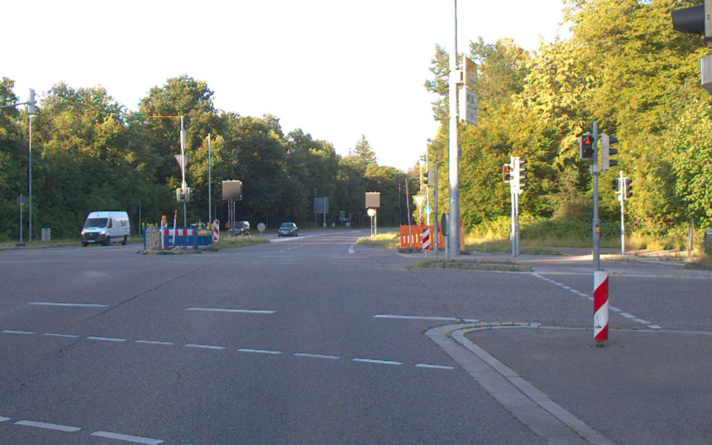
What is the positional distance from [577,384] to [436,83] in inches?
2865

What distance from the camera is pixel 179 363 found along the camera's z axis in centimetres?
911

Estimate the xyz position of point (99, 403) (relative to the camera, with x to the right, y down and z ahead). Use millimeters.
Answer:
(-2053, 1382, 7221)

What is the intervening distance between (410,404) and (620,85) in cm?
5104

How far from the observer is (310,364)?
9006 millimetres

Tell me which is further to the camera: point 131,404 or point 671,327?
point 671,327

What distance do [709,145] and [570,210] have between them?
15749 millimetres

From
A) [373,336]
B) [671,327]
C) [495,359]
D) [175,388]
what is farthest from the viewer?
[671,327]

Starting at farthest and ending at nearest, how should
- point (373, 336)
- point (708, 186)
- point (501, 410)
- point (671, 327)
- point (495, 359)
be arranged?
point (708, 186)
point (671, 327)
point (373, 336)
point (495, 359)
point (501, 410)

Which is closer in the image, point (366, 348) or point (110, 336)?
point (366, 348)

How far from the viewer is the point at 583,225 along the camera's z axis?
4924 centimetres

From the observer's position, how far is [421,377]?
849cm

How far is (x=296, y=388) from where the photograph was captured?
26.0ft

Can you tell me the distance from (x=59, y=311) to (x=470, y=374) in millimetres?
7760

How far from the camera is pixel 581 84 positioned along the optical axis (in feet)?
220

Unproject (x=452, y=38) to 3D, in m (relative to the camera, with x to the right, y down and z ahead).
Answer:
(3.61, -6.60, 34.24)

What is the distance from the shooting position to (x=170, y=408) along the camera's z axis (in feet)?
23.6

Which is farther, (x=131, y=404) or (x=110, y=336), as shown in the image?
(x=110, y=336)

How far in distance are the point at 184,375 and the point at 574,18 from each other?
6616 centimetres

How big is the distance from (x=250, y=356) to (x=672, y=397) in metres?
4.19

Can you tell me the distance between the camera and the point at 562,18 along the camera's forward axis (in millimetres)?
69766

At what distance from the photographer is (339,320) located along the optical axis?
1271cm

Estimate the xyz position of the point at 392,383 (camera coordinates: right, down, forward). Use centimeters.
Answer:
(33, 137, 817)
